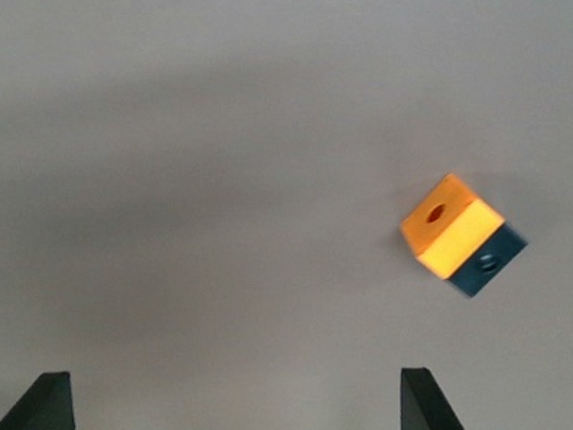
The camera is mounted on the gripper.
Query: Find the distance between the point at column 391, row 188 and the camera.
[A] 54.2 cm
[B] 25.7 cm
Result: A
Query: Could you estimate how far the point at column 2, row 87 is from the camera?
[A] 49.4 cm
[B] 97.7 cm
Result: A
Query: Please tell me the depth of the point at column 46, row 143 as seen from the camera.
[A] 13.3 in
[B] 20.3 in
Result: B
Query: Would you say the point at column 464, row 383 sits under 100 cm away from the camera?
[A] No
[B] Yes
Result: B
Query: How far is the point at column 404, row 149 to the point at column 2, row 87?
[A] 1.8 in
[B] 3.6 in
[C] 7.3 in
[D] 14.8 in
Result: D
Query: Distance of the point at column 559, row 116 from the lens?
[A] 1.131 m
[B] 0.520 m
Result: B
